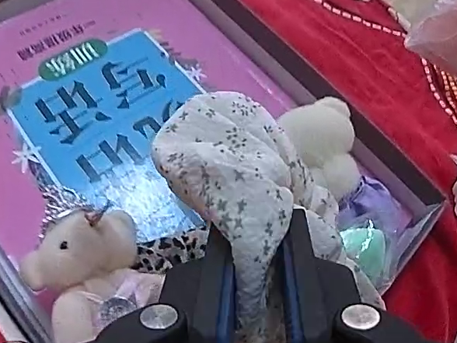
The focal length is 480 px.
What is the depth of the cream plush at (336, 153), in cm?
27.4
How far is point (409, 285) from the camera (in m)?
0.270
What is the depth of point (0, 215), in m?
0.228
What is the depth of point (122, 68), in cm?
30.9
